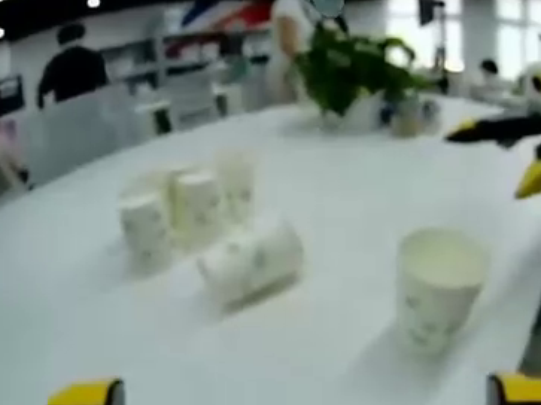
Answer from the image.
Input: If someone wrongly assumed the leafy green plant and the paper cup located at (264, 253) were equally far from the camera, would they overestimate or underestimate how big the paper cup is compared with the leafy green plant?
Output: overestimate
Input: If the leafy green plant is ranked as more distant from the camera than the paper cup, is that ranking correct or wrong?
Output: correct
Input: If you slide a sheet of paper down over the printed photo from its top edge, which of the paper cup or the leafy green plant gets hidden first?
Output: the leafy green plant
